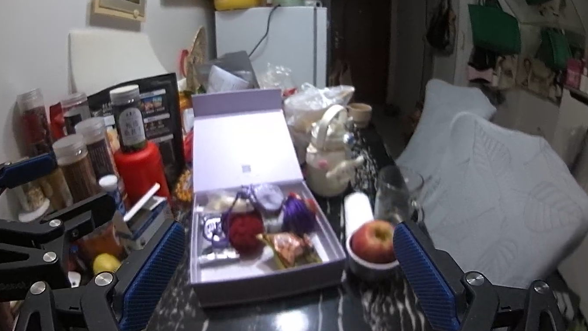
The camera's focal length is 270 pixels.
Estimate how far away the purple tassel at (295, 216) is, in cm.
46.2
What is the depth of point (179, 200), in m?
0.55
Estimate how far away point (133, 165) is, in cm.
43.6
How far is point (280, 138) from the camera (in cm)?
61.6
